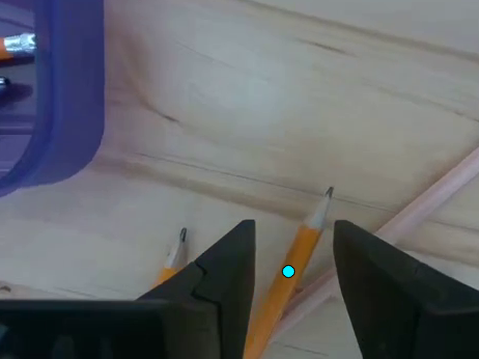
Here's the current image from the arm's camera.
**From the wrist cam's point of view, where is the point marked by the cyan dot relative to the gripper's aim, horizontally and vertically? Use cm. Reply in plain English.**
You'd go 0.2 cm to the left and 2.0 cm down.

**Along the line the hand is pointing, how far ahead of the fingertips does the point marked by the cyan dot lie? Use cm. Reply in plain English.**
Looks like 0.6 cm.

